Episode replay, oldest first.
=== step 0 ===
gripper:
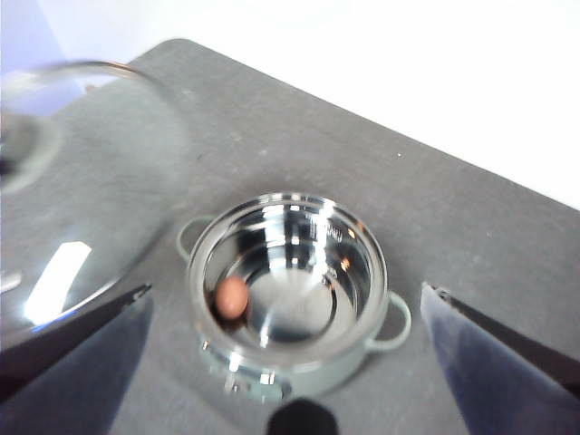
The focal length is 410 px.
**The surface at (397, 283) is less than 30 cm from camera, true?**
No

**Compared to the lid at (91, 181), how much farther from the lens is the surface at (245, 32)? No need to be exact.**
15 cm

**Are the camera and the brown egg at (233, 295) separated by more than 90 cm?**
No

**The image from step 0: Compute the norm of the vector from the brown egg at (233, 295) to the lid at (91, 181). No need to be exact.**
40 cm

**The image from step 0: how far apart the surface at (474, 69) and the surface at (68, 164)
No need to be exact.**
72 cm

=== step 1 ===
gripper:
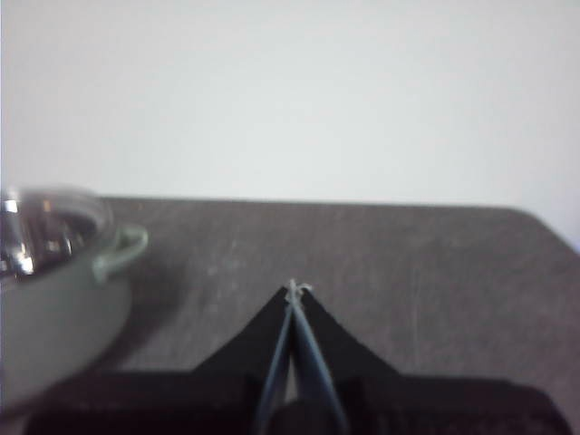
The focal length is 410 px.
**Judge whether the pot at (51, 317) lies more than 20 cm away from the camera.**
Yes

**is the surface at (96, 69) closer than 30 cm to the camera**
No

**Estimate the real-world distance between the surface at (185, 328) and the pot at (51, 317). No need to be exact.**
15 cm

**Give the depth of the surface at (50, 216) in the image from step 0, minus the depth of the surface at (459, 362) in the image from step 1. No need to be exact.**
27 cm

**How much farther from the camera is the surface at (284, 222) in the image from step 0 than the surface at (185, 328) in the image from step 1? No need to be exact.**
8 cm

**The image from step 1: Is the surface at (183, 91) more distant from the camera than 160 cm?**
No

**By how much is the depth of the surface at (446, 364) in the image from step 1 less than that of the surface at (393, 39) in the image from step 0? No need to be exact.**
26 cm

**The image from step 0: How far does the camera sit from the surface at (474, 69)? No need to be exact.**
63 cm

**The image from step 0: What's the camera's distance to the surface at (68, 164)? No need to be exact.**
76 cm

